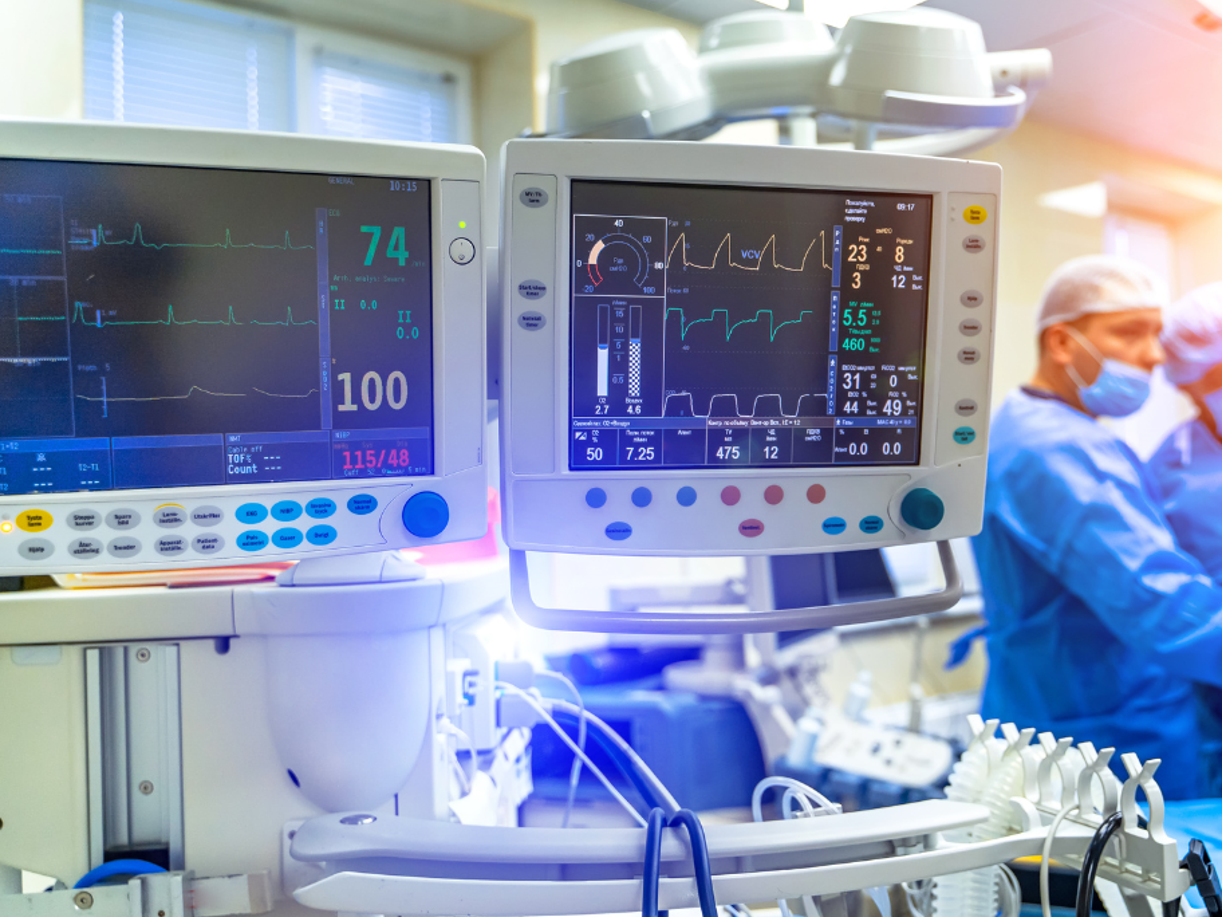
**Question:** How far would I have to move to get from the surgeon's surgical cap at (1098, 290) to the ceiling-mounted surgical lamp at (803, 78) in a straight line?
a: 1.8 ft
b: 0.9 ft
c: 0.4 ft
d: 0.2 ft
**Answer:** a

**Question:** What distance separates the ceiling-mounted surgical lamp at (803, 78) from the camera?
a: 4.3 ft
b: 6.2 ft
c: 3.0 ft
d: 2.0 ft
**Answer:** a

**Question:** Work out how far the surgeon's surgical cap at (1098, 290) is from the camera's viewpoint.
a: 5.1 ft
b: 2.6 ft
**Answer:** a

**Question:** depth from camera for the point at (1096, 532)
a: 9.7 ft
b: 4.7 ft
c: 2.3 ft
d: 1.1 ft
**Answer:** b

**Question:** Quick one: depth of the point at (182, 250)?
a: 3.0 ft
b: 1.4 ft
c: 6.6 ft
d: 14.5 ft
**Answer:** a

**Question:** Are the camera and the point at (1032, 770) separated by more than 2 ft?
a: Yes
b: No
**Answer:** a

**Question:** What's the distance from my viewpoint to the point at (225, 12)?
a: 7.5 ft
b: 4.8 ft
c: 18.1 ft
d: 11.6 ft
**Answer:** b

